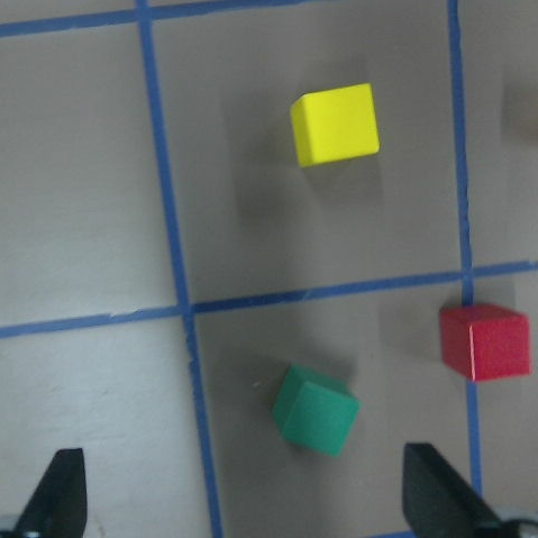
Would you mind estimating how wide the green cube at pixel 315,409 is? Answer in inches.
I'd say 2.6 inches.
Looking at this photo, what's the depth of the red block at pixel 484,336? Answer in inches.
About 17.0 inches.
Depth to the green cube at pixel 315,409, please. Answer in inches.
17.4 inches or so.
